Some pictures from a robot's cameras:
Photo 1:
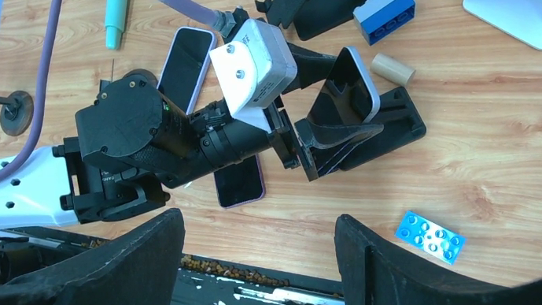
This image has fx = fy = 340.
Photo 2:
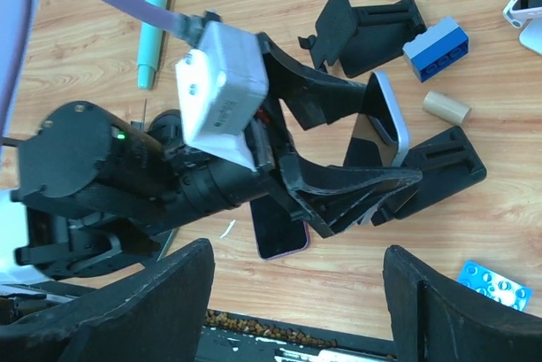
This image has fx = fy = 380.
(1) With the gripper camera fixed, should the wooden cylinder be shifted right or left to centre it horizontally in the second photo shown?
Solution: left
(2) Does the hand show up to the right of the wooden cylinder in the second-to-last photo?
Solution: No.
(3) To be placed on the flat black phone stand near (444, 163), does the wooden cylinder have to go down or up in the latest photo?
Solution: down
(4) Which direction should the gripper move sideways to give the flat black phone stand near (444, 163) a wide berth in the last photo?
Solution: left
